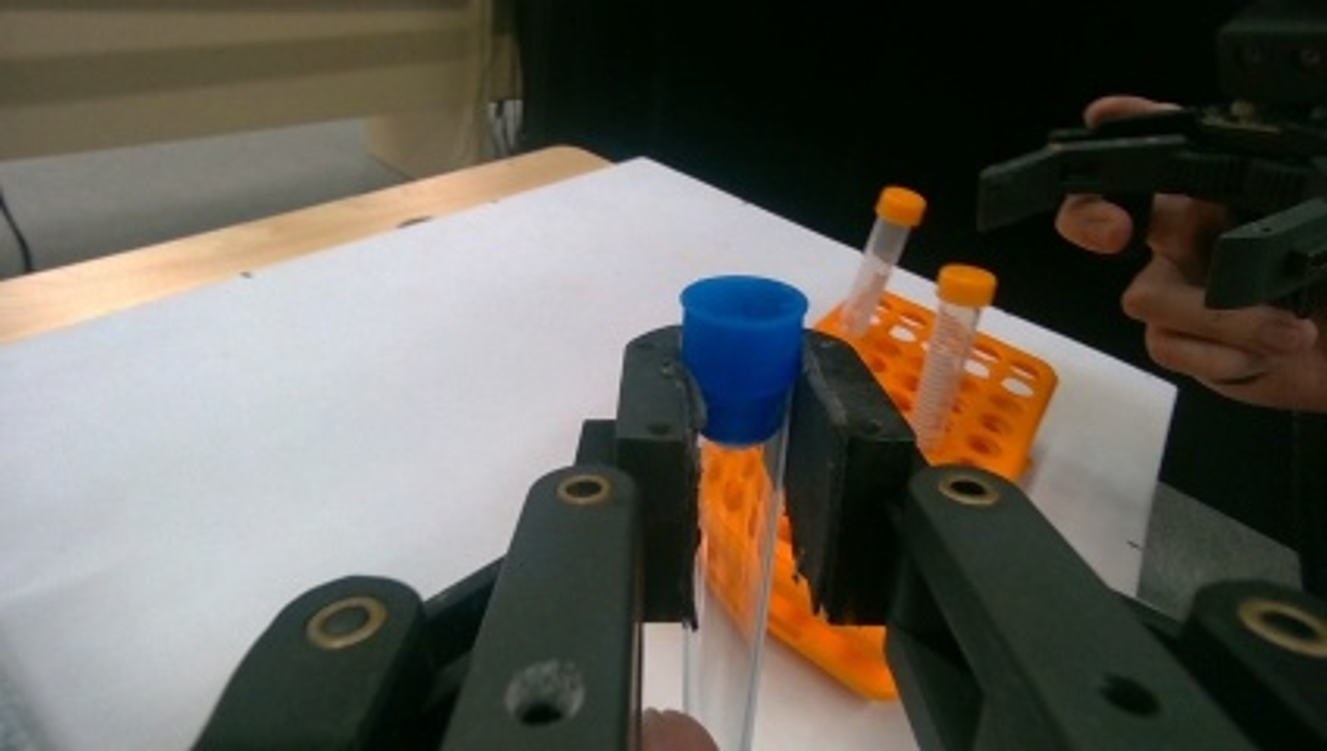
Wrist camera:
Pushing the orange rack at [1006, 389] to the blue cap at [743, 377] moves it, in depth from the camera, closer
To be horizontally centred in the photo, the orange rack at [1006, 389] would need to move left.
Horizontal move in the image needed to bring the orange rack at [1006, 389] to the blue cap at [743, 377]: left.
